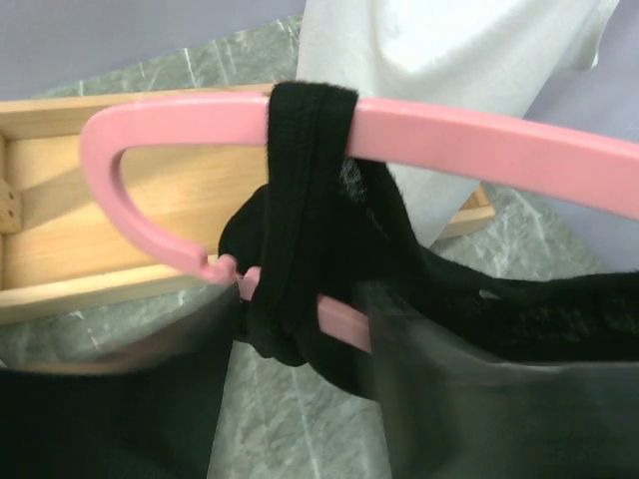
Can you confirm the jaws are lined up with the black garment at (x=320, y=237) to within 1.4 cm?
no

